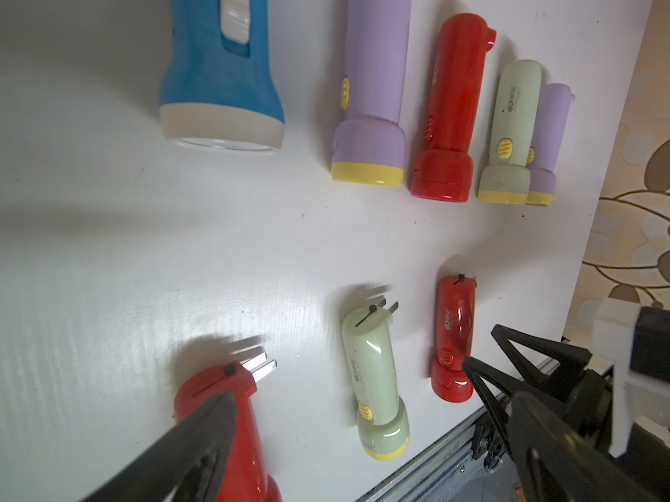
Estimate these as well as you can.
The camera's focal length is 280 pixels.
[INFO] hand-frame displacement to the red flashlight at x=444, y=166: 2.1 inches right, 1.8 inches up, 5.8 inches forward
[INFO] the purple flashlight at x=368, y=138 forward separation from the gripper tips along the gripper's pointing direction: 4.1 inches
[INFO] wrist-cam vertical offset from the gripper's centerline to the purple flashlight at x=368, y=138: 2.7 inches up
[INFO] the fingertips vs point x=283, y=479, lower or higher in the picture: higher
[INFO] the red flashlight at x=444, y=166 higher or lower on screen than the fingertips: higher
